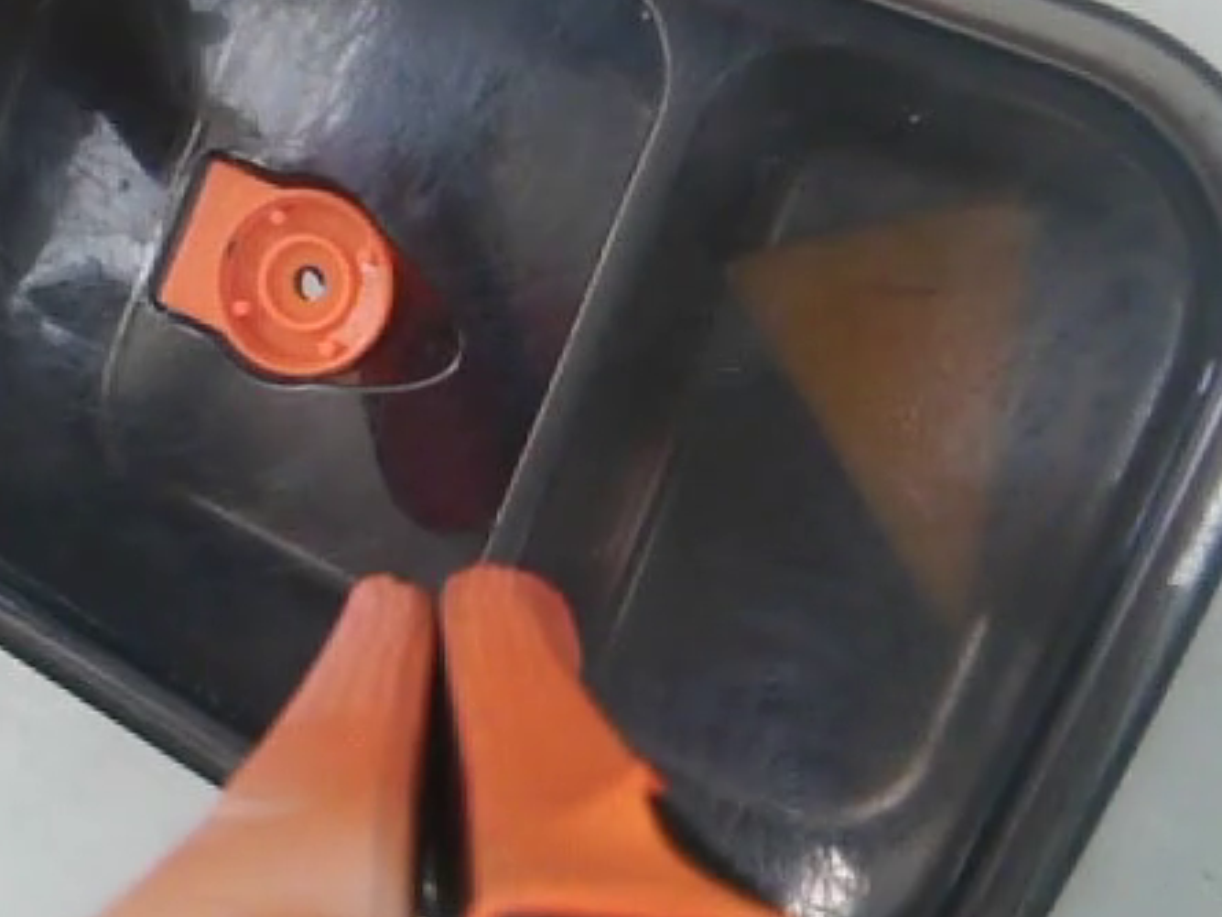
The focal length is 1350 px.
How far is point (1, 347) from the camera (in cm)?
29.0
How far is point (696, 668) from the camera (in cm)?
25.8
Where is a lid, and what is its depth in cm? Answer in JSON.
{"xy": [481, 210], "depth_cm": 28.0}
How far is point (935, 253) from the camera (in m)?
0.241
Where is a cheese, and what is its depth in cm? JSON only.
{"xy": [921, 361], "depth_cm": 24.3}
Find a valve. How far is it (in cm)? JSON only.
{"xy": [284, 273], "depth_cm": 22.9}
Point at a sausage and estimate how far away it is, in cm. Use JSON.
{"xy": [448, 459], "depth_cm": 27.6}
